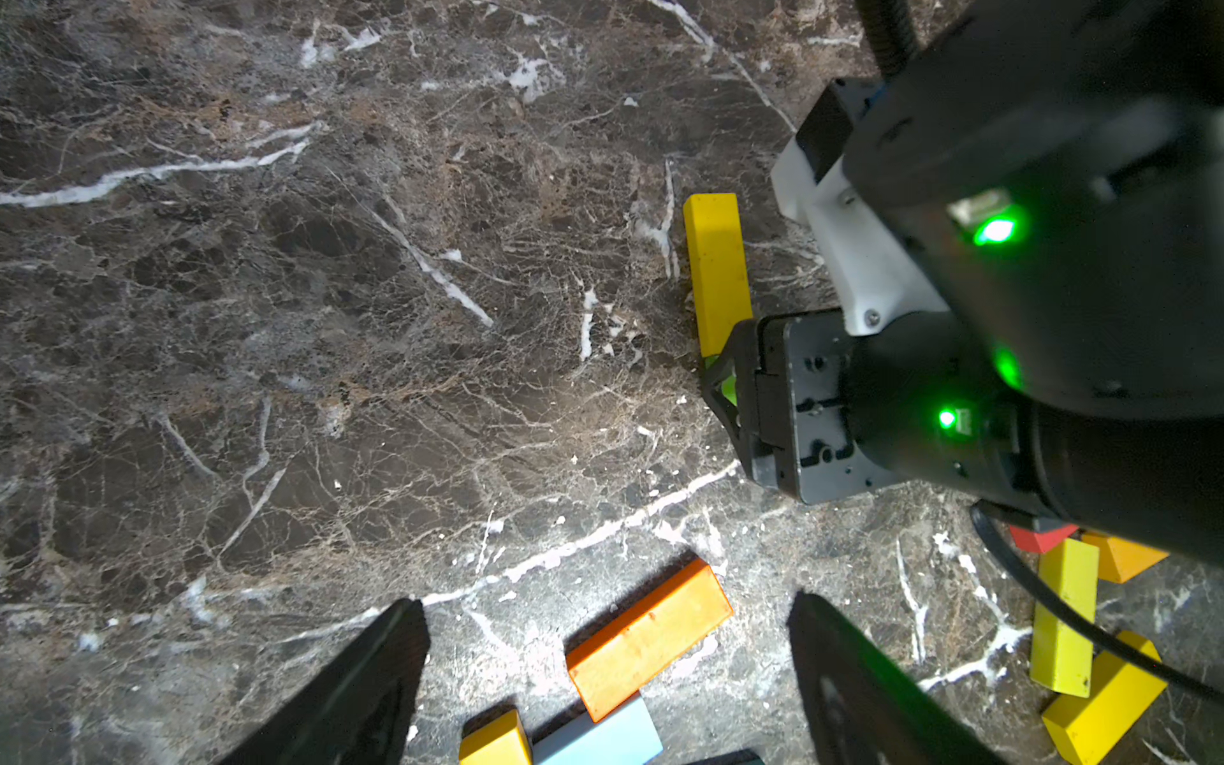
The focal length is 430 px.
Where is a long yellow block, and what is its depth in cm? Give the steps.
Position in the image: (711, 211)
Endpoints: (691, 277), (746, 270)
Size in pixels = √((746 − 691)² + (277 − 270)²) = 55 px
Real size ≈ 3.3 cm
Distance = focal length × real size ÷ size in pixels = 430 × 3.3 ÷ 55 = 25.8 cm
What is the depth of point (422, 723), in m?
0.213
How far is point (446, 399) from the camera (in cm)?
22.9
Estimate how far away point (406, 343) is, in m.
0.228
